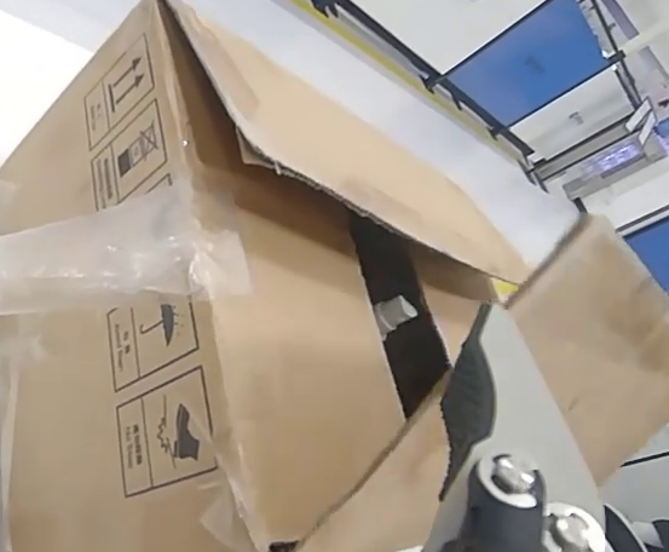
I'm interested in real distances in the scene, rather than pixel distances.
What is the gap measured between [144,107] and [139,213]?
0.163 feet

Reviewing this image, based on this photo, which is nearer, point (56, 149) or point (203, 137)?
point (203, 137)

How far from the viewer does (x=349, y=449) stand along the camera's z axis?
0.214 m

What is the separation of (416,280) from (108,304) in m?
0.189

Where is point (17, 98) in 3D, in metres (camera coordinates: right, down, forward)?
(-0.216, -0.125, 0.363)

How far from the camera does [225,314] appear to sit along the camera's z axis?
0.635 ft

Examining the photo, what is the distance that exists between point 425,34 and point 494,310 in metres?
4.140

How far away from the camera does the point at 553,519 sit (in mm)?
89

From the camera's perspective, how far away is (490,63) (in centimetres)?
434.3

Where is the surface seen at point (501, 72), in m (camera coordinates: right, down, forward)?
(1.154, -1.448, 4.473)

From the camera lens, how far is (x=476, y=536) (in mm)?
82

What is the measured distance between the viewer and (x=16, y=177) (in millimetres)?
298

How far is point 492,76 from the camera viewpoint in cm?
449.6

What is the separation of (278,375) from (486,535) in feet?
0.416

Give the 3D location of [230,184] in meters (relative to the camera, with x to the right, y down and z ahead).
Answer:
(-0.041, -0.037, 0.229)

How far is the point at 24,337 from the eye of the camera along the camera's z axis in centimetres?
25.8

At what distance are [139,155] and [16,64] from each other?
8.99 inches

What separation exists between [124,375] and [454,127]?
14.742 feet

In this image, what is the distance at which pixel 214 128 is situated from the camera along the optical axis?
23.8 centimetres
